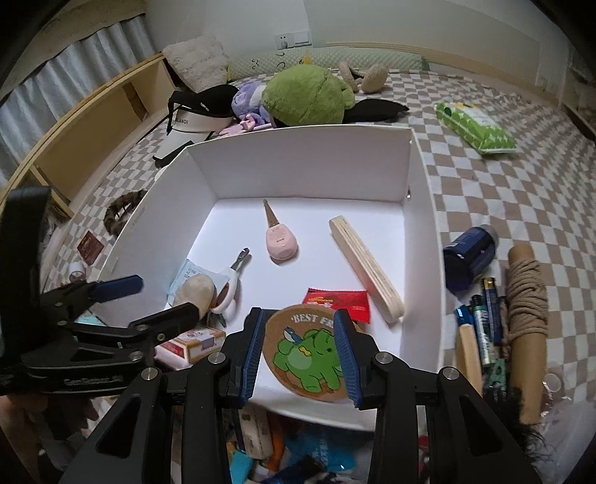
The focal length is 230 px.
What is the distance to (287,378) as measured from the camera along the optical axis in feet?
0.59

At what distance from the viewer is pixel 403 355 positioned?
7.06 inches

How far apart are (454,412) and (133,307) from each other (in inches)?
12.30

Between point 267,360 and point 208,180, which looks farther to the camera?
point 208,180

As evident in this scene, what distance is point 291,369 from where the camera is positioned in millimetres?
179

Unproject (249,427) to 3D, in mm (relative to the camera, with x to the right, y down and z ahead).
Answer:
(-44, 150, 156)

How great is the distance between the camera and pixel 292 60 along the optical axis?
72.8 centimetres

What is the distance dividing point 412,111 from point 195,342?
0.62 meters

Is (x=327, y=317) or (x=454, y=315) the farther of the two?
(x=454, y=315)

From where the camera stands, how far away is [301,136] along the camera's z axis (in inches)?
9.49

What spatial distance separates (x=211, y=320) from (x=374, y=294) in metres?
0.18

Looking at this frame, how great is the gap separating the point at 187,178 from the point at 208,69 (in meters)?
0.84

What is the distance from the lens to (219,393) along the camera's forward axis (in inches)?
2.49

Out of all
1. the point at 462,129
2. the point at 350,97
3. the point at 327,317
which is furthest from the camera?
the point at 350,97

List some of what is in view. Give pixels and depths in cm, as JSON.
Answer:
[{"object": "green plush toy", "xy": [306, 93], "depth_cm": 32.4}, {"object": "white box", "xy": [298, 168], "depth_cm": 28.2}, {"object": "round cork coaster", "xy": [304, 354], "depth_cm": 17.3}]

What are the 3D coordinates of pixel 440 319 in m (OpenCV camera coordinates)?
(0.073, 0.033, 0.100)

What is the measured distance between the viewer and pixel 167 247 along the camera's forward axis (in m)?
0.28

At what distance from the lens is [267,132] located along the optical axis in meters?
0.24
